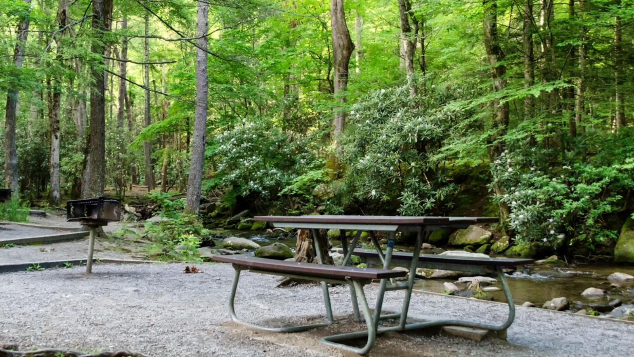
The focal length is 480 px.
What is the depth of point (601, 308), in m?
6.37
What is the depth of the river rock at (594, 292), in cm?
732.8
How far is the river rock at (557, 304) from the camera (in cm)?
618.8
